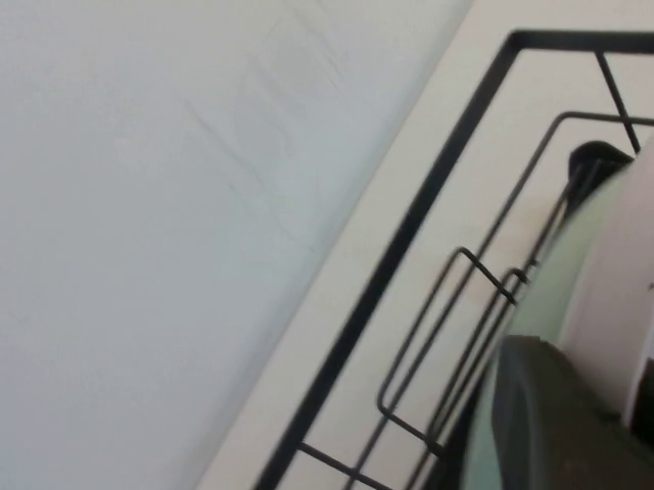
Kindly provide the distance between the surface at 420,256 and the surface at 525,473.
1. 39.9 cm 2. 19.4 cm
1.
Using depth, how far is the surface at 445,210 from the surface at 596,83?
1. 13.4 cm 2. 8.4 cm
1.
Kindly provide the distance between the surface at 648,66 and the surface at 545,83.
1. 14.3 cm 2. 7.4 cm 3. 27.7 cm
2.
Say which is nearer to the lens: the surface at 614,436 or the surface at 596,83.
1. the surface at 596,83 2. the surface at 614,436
2.
